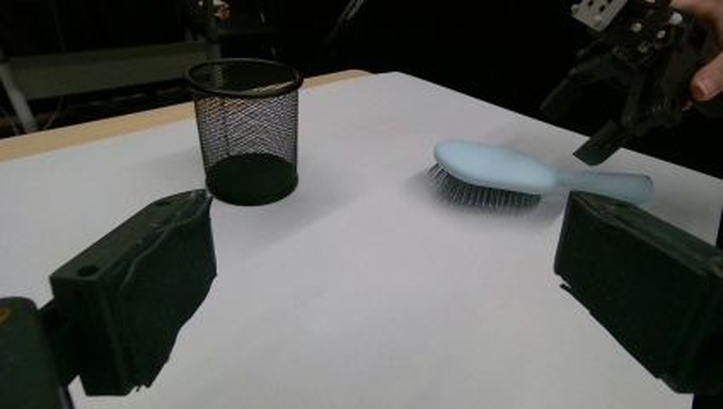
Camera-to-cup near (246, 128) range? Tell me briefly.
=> It's 27.4 centimetres away.
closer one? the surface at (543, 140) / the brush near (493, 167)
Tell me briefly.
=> The brush near (493, 167).
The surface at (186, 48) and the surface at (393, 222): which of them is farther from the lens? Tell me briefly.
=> The surface at (186, 48) is more distant.
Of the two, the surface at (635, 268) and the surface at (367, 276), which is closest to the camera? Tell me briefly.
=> The surface at (635, 268) is closer to the camera.
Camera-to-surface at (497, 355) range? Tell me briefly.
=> The camera is 22.2 centimetres from the surface at (497, 355).
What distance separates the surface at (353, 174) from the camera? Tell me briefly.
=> Approximately 37.6 centimetres.
